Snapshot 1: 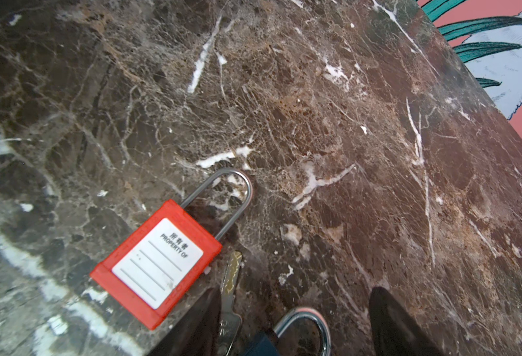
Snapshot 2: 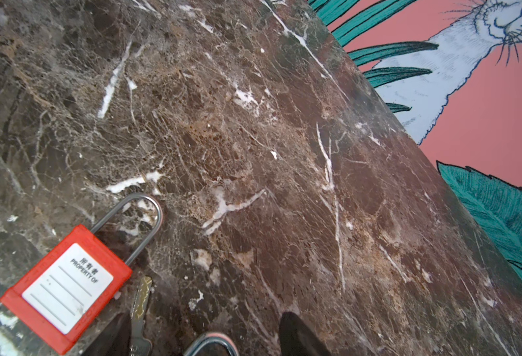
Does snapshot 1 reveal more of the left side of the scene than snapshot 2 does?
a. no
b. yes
b
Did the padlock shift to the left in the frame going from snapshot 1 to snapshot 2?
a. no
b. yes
b
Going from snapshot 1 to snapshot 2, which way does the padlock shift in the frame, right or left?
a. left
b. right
a
